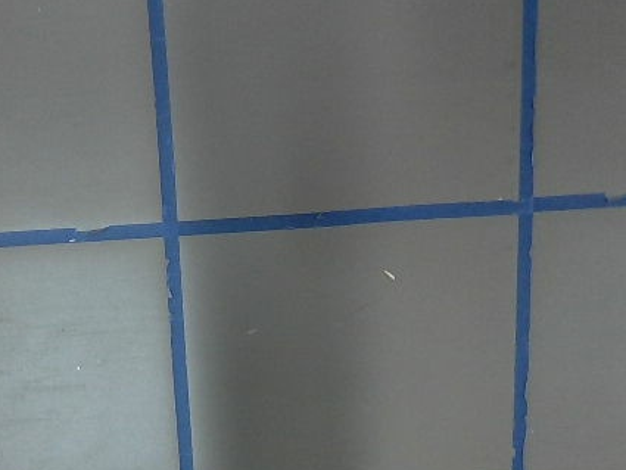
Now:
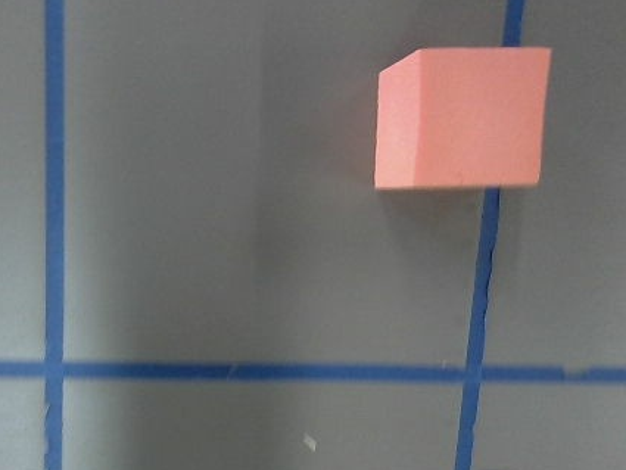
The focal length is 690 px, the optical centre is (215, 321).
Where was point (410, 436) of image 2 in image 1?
[474, 265]
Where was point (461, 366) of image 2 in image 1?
[515, 199]
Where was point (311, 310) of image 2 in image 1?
[381, 160]
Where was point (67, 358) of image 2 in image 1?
[180, 219]
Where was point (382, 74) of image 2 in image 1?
out of view
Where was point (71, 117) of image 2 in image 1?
[171, 13]
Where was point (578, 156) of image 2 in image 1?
[603, 5]
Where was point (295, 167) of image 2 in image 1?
[359, 37]
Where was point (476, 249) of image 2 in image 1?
[520, 95]
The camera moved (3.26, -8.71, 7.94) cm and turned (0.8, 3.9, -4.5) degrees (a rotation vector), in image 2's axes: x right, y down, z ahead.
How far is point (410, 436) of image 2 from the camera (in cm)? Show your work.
Same point in image 1: (474, 265)
Lens distortion: small
Corrected for the turn = (474, 265) rotated by (-0.8, -3.9, 4.5) degrees = (425, 294)
Disparity in y = 294 - 436 = -142 px
Pixels from centre = 294 - 321 = -27 px
Depth = (focal length × move down - pixels from centre × move ahead) / disparity = (690 × (-8.71) - (-27) × 7.94) / (-142) = (-6009.9 - (-214.38)) / (-142) = -5795.52 / (-142) = 40.8 cm
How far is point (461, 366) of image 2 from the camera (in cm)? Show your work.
Same point in image 1: (515, 199)
Lens distortion: small
Corrected for the turn = (515, 199) rotated by (-0.8, -3.9, 4.5) degrees = (468, 233)
Disparity in y = 233 - 366 = -133 px
Pixels from centre = 233 - 321 = -88 px
Depth = (focal length × move down - pixels from centre × move ahead) / disparity = (690 × (-8.71) - (-88) × 7.94) / (-133) = (-6009.9 - (-698.72)) / (-133) = -5311.18 / (-133) = 39.9 cm
